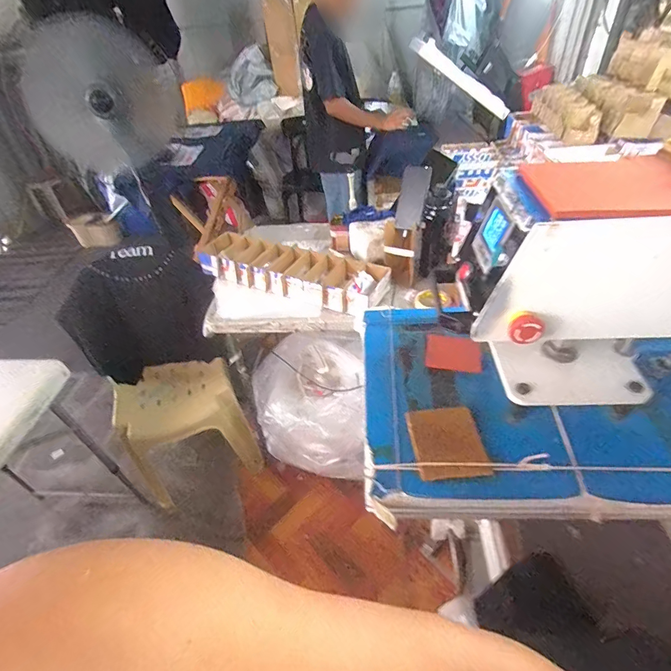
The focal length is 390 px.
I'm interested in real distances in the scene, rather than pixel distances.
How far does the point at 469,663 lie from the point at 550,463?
35.9 centimetres

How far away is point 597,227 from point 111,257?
1.547 m

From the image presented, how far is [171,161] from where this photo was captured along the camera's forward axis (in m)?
2.403

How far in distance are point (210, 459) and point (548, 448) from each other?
61.70 inches

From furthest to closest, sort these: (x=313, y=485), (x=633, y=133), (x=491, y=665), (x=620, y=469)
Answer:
(x=313, y=485)
(x=633, y=133)
(x=620, y=469)
(x=491, y=665)

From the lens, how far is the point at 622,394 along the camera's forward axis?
553mm

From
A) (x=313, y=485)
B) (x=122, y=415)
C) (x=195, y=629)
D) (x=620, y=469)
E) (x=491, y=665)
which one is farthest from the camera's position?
(x=313, y=485)

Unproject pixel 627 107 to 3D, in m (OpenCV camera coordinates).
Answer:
(0.777, -0.608, 1.048)

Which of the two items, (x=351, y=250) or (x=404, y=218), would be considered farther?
(x=351, y=250)

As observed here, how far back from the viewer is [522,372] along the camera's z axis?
0.592 meters

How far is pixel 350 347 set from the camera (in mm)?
1507

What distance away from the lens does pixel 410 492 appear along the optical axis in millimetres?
531

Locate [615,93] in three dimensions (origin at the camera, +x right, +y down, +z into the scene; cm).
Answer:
(75.6, -65.4, 106.2)

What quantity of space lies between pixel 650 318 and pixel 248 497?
1.536m

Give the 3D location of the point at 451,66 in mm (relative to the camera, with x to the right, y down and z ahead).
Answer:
(510, -1182, 1731)

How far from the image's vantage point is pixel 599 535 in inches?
23.62

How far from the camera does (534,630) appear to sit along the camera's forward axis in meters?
0.523

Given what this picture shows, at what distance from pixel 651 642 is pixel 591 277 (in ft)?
1.428

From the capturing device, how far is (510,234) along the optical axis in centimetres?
44.2

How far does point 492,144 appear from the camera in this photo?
1415mm

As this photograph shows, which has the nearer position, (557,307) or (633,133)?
(557,307)

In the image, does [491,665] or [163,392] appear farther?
[163,392]

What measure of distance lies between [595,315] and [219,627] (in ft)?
1.598
